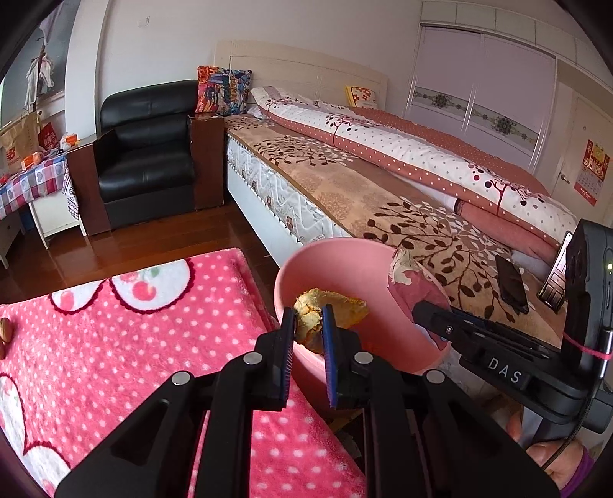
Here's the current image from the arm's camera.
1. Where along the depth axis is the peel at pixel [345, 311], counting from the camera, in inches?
5.5 inches
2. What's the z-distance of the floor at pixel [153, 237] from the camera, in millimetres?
1052 millimetres
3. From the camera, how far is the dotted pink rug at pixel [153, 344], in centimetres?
19.8 centimetres
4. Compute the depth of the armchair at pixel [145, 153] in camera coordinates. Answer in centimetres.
103.6 centimetres
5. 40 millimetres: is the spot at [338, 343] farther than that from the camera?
yes
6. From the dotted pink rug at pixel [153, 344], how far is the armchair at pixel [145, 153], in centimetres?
132.3 centimetres
